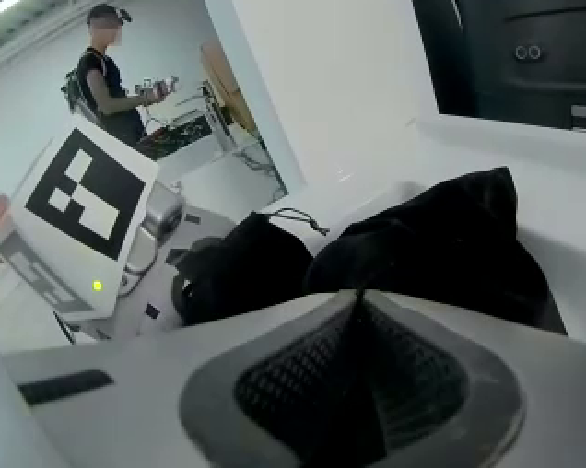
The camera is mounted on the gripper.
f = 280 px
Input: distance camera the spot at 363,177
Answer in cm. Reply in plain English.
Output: I'd estimate 31.5 cm.
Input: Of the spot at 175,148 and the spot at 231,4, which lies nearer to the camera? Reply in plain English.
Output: The closer one is the spot at 231,4.
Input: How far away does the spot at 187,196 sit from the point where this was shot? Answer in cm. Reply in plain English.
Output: Estimated at 60.5 cm.
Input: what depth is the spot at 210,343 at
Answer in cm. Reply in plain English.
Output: I'd say 8.2 cm.
